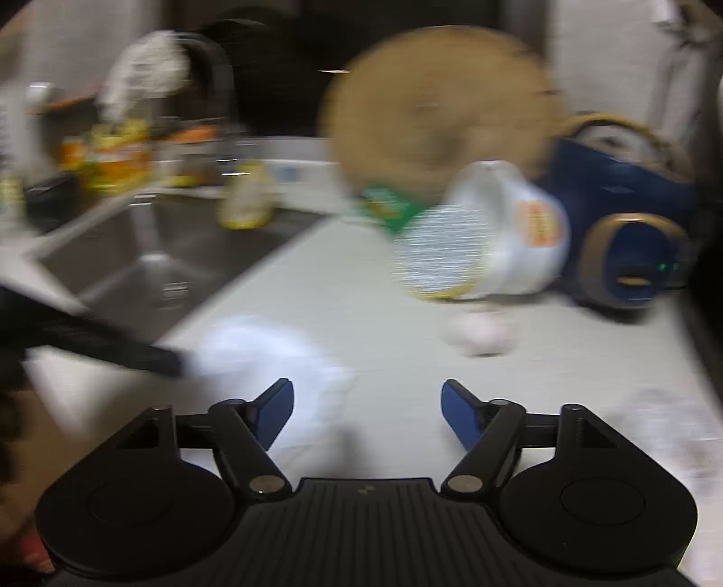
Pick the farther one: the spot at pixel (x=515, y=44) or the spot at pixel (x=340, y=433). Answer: the spot at pixel (x=515, y=44)
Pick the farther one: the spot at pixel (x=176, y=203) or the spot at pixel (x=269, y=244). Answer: the spot at pixel (x=176, y=203)
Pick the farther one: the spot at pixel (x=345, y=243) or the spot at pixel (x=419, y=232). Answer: the spot at pixel (x=345, y=243)
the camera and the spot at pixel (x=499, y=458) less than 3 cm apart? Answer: no
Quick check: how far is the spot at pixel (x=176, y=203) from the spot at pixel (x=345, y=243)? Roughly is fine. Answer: 54 cm
